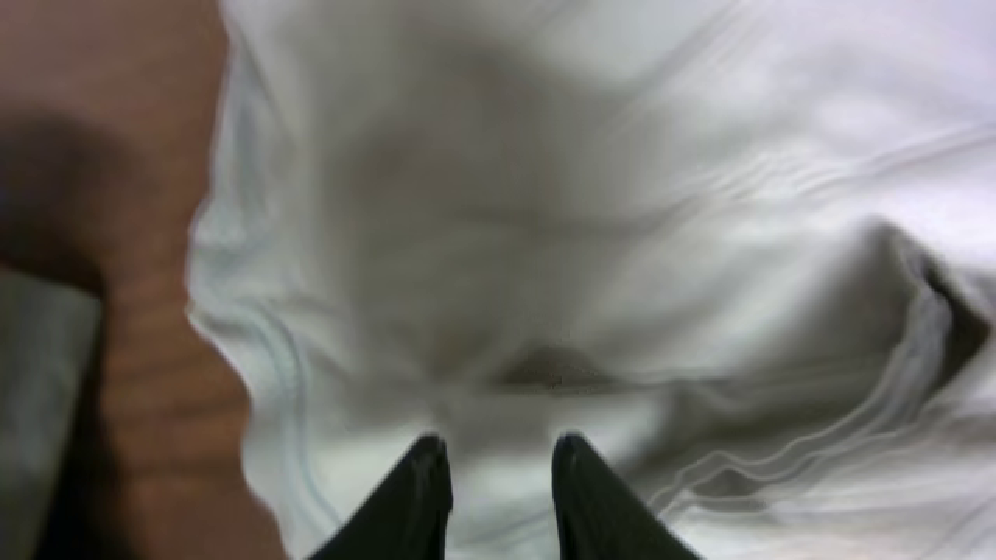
What depth does the camera see the cloth at pixel 540,238 at? [meters]
Answer:
0.148 meters
Where do I need to move, side to side and up and down, to be pointing at the cloth at pixel 540,238? [meters]
Answer:
Right: 0.012 meters, up: 0.018 meters
